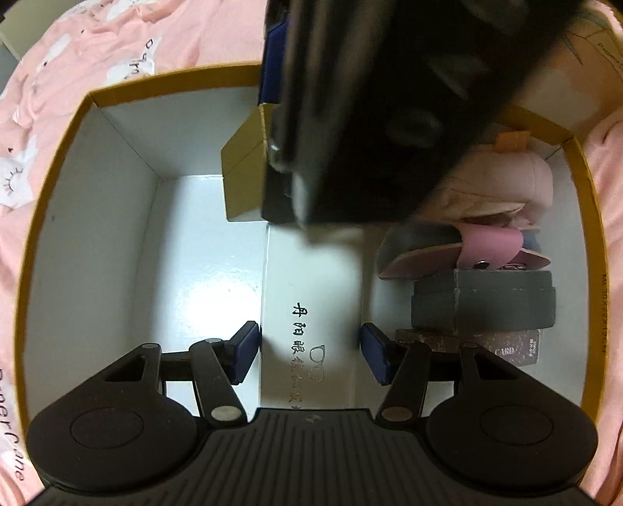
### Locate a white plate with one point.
no white plate in view

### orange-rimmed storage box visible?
yes

